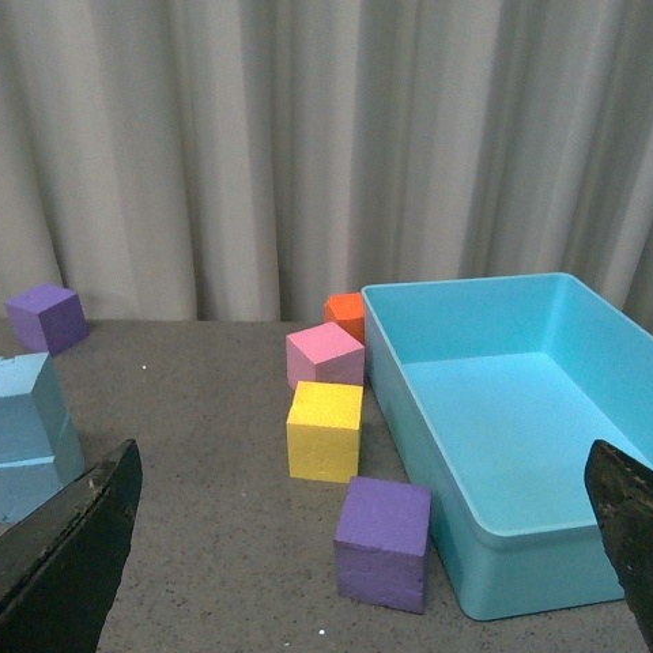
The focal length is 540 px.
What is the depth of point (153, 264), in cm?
67.7
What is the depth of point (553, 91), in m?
0.604
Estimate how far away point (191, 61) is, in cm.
59.1
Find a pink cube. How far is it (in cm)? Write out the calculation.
Pixel: (324, 354)
Opposite edges: (287, 357), (363, 352)
Span in pixels = sqrt((363 - 287)^2 + (357 - 352)^2) = 76 px
True span: about 7.7 cm
Depth = focal length * true span / span in pixels = 540 * 7.7 / 76 = 54.7 cm
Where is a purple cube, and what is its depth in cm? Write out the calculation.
Pixel: (381, 538)
Opposite edges: (377, 604), (386, 481)
Span in pixels = sqrt((386 - 377)^2 + (604 - 481)^2) = 123 px
True span: about 8.1 cm
Depth = focal length * true span / span in pixels = 540 * 8.1 / 123 = 35.6 cm
